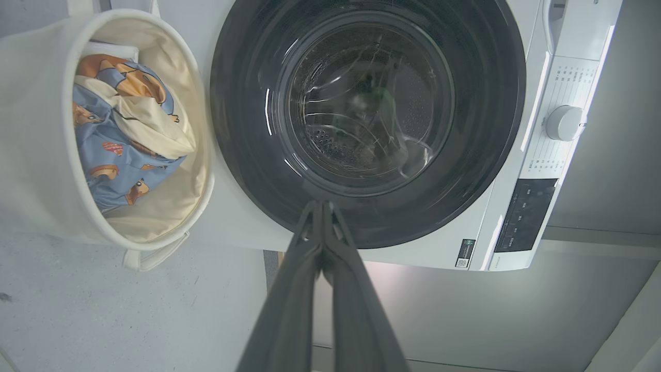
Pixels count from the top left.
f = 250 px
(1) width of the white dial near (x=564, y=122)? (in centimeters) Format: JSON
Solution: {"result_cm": 5.6}
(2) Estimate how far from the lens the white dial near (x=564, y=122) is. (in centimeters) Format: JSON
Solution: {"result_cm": 38.6}
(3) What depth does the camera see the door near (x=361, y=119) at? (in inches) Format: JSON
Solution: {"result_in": 18.1}
